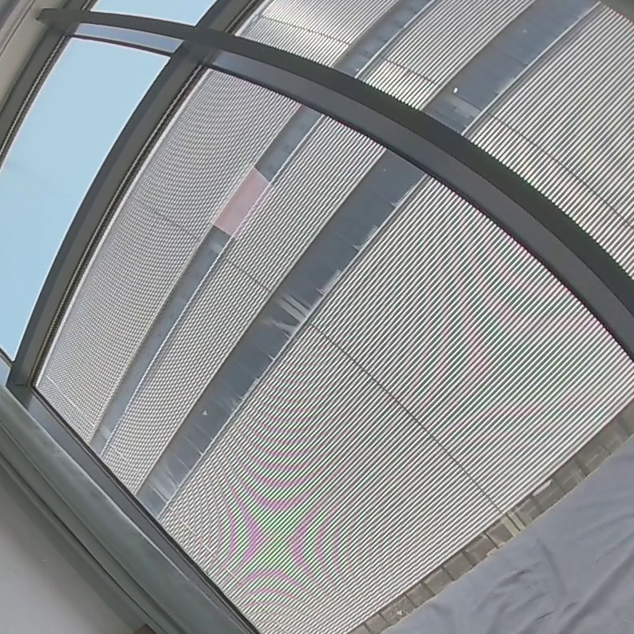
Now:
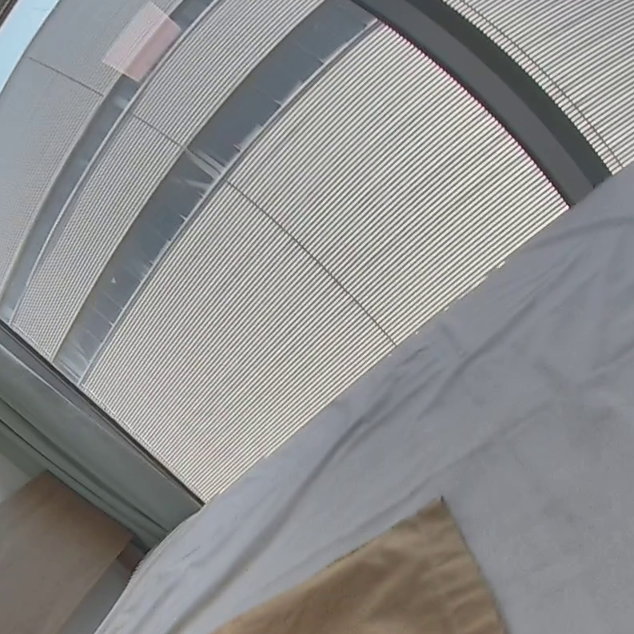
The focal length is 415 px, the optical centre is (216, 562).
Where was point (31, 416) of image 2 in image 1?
[139, 576]
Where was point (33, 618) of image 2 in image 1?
out of view
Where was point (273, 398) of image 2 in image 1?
[372, 581]
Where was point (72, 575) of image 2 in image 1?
out of view
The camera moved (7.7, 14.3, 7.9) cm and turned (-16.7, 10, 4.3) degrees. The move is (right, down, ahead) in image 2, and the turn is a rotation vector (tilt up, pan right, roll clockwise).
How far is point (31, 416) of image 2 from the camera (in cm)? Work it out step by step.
Same point in image 1: (139, 576)
Lens distortion: too large to triangulate
Depth by eye ≈ 120.4 cm
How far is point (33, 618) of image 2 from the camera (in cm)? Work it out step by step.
Same point in image 1: out of view, so can't triangulate
Depth by eye ≈ 109.0 cm
